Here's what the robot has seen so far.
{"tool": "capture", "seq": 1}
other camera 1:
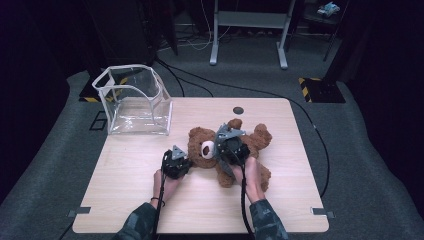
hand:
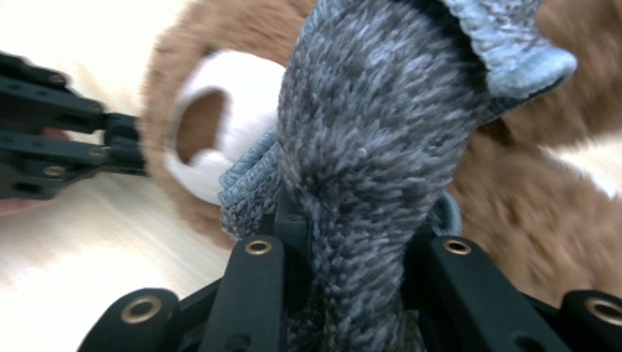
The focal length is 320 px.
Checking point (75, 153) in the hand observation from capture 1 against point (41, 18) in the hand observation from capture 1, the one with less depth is point (75, 153) in the hand observation from capture 1.
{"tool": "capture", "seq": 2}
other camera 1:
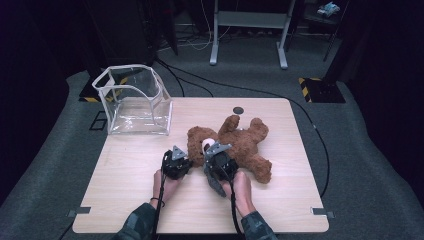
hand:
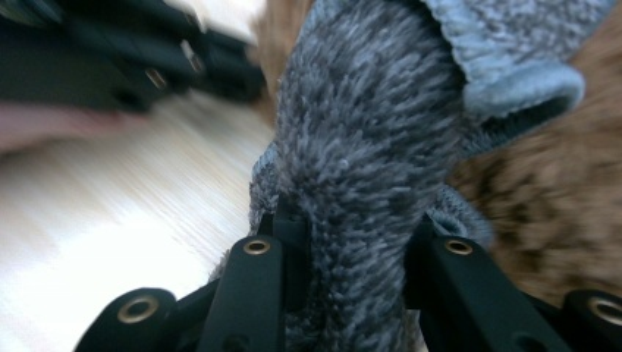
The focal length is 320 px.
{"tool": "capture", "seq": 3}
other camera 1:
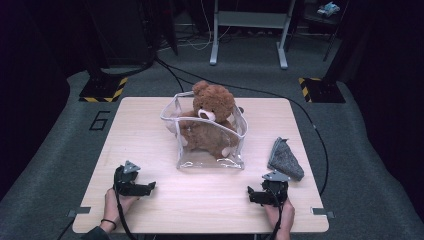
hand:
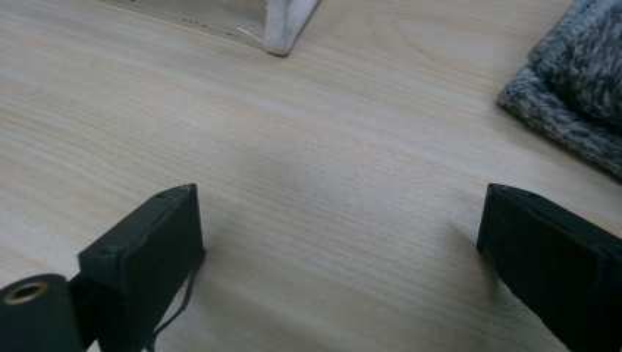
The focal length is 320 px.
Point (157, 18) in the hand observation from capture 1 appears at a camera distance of 27.6 cm.
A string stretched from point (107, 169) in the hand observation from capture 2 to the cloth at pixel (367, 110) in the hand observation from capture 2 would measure 16.0 cm.
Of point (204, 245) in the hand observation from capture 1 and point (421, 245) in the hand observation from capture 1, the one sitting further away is point (204, 245) in the hand observation from capture 1.
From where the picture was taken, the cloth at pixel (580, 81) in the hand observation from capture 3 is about 10.3 cm away.
